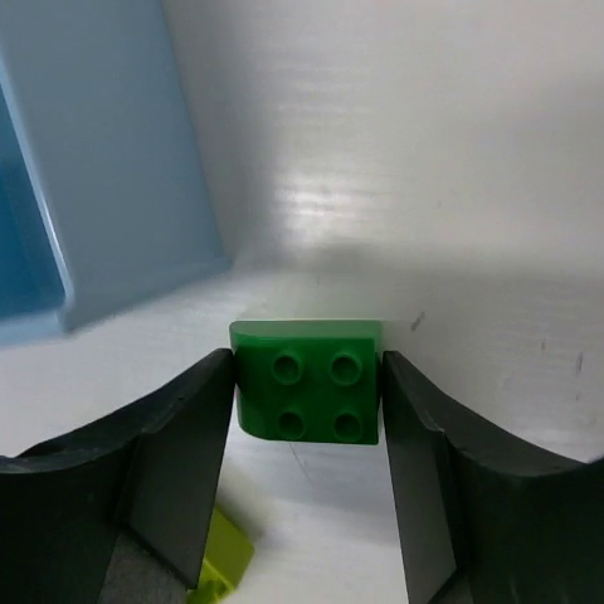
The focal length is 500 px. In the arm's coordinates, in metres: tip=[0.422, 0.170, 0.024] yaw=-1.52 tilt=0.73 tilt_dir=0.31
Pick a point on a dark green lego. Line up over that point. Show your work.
Dark green lego: at (307, 374)
Spot straight below the gripper: (306, 361)
Gap right in the picture ~ 0.004 m
Gap up in the picture ~ 0.001 m
Picture right, in the arm's axes = (cos(yaw), sin(yaw)) = (cos(-1.52), sin(-1.52)) = (0.051, -0.999)
Picture up, in the arm's axes = (-sin(yaw), cos(yaw)) = (0.999, 0.051)
Move = gap right * picture right + gap up * picture up = 0.004 * (0.051, -0.999) + 0.001 * (0.999, 0.051) = (0.001, -0.004) m
Goal = tip + move = (0.422, 0.170) + (0.001, -0.004) = (0.423, 0.166) m
Distance to move = sqrt(0.001**2 + (-0.004)**2) = 0.004 m
Lined up to begin with (within 0.02 m)? 0.004 < 0.02, so yes
